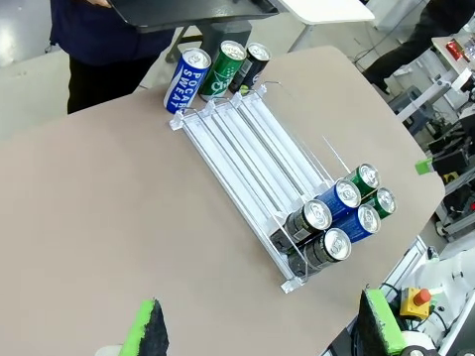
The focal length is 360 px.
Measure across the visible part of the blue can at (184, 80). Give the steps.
True span ≈ 5.0 cm
Edge pixels: (173, 74), (198, 87)
Apparent span = √((198 - 173)² + (87 - 74)²) = 28 px
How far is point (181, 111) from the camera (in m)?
0.663
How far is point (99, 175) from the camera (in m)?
0.562
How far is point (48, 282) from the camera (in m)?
0.461
